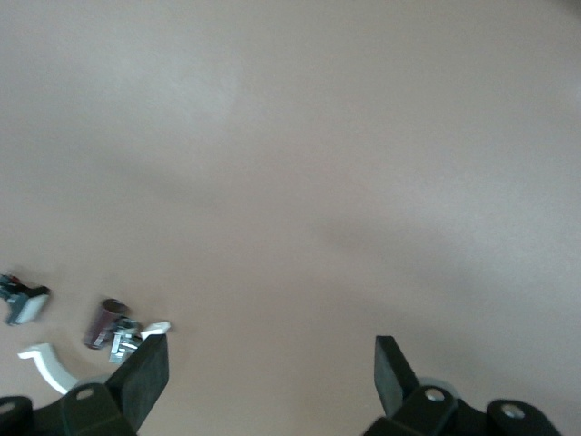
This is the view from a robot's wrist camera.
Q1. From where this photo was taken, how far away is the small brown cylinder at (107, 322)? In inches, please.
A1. ~17.5 inches

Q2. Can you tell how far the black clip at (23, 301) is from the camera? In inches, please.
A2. ~17.3 inches

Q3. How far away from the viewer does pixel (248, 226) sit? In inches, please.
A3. ~17.4 inches

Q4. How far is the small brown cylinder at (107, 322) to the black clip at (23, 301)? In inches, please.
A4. ~4.3 inches

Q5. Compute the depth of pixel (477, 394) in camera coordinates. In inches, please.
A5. ~18.5 inches

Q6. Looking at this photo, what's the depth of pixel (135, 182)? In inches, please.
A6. ~17.2 inches

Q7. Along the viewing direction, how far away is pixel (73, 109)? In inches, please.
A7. ~16.8 inches

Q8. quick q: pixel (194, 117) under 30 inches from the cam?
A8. Yes

